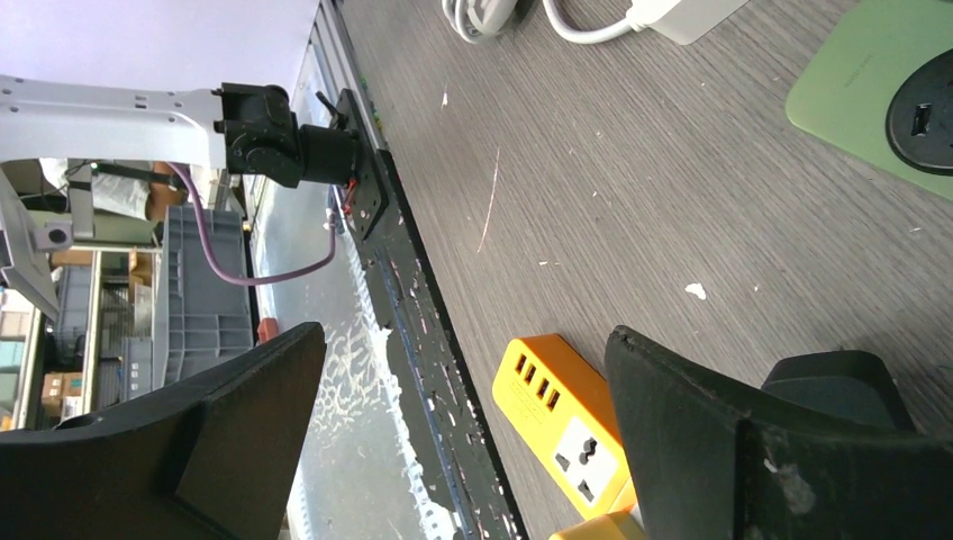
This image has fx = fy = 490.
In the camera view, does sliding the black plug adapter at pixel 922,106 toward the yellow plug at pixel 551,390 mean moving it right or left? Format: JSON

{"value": "left"}

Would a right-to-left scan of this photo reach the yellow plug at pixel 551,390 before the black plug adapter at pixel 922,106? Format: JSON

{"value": "no"}

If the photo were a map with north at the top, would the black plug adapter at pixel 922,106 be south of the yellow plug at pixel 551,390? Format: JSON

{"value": "no"}

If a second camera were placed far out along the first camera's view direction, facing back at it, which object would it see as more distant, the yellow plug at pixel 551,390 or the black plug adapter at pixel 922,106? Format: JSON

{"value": "the black plug adapter"}

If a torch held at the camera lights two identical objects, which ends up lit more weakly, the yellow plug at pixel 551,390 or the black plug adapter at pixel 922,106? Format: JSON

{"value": "the yellow plug"}

